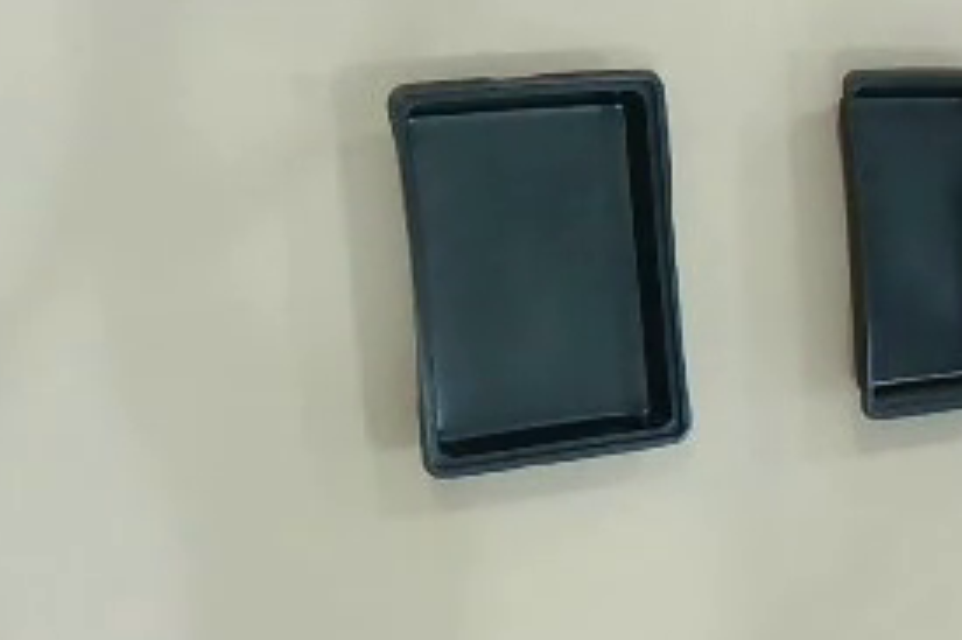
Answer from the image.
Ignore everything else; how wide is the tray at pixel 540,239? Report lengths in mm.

roughly 132 mm

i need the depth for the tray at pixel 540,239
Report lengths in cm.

63.6 cm or so.

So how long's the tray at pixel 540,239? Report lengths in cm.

Somewhere around 18.9 cm.

